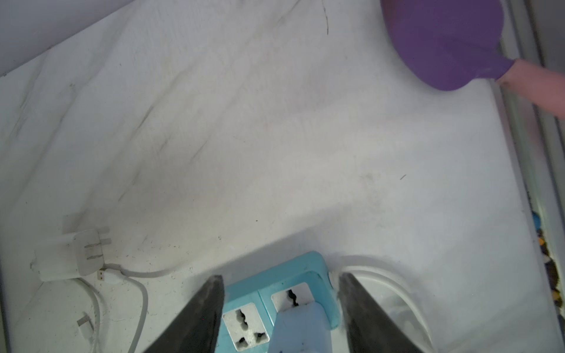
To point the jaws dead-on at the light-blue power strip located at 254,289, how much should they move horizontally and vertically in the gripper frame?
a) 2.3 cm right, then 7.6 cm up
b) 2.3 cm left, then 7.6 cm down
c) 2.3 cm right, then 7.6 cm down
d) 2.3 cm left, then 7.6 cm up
b)
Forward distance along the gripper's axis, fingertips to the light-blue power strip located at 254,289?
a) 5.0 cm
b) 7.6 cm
a)
